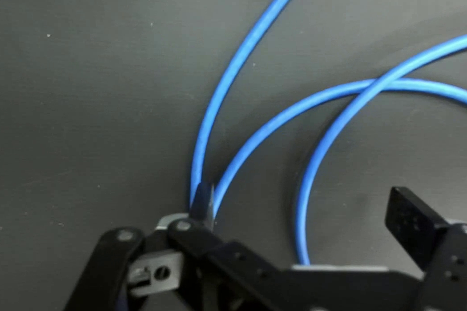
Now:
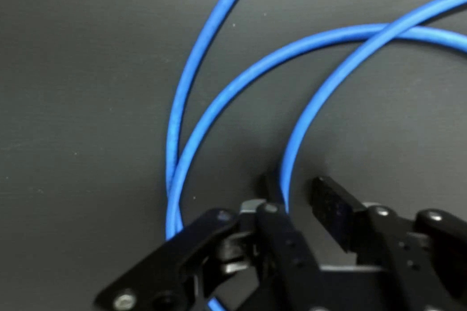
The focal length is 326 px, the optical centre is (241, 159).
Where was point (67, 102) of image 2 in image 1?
[92, 138]
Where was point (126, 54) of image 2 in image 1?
[151, 92]
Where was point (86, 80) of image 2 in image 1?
[111, 116]
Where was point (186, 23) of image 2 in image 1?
[209, 63]
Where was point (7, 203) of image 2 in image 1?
[26, 238]
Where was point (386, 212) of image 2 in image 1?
on the gripper
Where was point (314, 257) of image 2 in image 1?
on the gripper
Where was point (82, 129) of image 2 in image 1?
[106, 163]
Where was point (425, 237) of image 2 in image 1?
on the gripper
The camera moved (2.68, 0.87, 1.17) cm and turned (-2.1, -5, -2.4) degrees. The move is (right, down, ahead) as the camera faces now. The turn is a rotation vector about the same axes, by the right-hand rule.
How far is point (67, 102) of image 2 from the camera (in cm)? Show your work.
Same point in image 1: (92, 138)
Lens distortion: small
Without the rotation = (92, 138) rotated by (2.1, 5, 2.4) degrees = (126, 121)
Disparity in x = 126 − 67 = 59 px
Pixels from centre = 126 − 241 = -115 px
Depth = (focal length × move right − pixels from centre × move ahead) / disparity = (326 × 2.68 − (-115) × 1.17) / 59 = (873.68 − (-134.55)) / 59 = 1008.23 / 59 = 17.1 cm
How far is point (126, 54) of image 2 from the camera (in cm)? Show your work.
Same point in image 1: (151, 92)
Lens distortion: small
Without the rotation = (151, 92) rotated by (2.1, 5, 2.4) degrees = (183, 78)
Disparity in x = 183 − 126 = 57 px
Pixels from centre = 183 − 241 = -58 px
Depth = (focal length × move right − pixels from centre × move ahead) / disparity = (326 × 2.68 − (-58) × 1.17) / 57 = (873.68 − (-67.86)) / 57 = 941.54 / 57 = 16.5 cm
